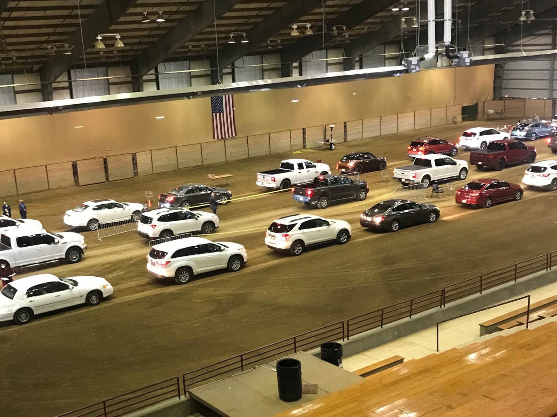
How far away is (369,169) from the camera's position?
37.0m

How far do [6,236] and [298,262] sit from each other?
9.99m

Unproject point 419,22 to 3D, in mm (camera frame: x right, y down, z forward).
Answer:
(4605, -6100, 21970)

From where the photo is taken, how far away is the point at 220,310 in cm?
1854

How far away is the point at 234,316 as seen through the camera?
18.1 m

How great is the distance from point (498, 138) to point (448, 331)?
28.4 m

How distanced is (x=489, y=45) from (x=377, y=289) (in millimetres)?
41838

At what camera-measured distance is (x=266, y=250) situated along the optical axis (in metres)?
24.3

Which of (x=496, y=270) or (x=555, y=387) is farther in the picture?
(x=496, y=270)

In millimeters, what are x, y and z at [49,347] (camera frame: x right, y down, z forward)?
(-5779, 3505, 16532)

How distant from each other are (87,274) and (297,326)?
833 cm

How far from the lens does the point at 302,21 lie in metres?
38.4

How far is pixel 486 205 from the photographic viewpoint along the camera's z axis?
95.7 ft

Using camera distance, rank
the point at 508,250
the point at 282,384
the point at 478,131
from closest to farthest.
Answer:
the point at 282,384 → the point at 508,250 → the point at 478,131

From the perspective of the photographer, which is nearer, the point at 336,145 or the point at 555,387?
the point at 555,387

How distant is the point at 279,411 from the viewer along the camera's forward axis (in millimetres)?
11520

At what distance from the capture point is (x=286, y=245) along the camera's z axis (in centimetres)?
2311

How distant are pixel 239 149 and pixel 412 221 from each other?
18.7m

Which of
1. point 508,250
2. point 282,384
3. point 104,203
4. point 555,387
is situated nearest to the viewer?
point 555,387

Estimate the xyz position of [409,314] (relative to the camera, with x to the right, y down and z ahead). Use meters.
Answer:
(3.43, 2.79, 17.60)

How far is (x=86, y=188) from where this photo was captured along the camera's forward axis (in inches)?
1424

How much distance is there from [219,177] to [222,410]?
23.6 meters

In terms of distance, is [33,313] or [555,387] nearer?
[555,387]
